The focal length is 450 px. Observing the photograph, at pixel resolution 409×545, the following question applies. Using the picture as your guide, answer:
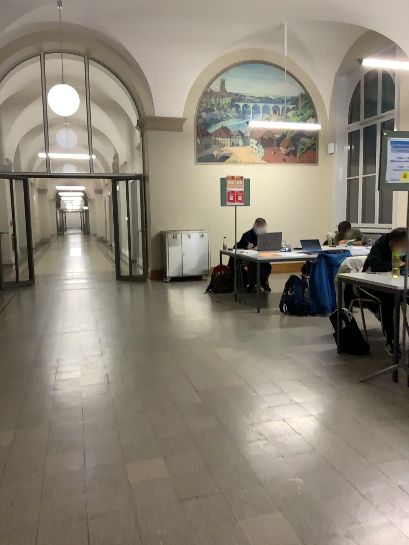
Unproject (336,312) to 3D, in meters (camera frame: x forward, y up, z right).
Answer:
(4.19, -0.43, 1.23)

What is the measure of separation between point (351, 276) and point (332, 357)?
0.72m

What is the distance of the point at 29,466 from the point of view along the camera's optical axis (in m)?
2.33

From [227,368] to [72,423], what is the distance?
1391mm

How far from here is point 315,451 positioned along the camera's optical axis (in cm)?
241

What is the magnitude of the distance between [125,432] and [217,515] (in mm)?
904

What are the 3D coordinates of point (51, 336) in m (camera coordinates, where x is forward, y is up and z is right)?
(4.79, -0.74, -1.61)

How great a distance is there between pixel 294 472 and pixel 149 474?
0.71 meters

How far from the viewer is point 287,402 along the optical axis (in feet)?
9.99

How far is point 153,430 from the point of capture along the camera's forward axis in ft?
8.79

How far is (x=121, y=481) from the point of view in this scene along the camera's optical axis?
2.18m

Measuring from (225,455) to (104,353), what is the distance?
6.84 feet

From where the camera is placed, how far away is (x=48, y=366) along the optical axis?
3.89m

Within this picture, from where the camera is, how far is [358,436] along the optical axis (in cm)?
257

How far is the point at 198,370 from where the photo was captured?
370 cm

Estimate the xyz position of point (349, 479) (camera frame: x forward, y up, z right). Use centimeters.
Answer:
(216, -101, 69)

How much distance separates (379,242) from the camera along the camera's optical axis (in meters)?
4.19
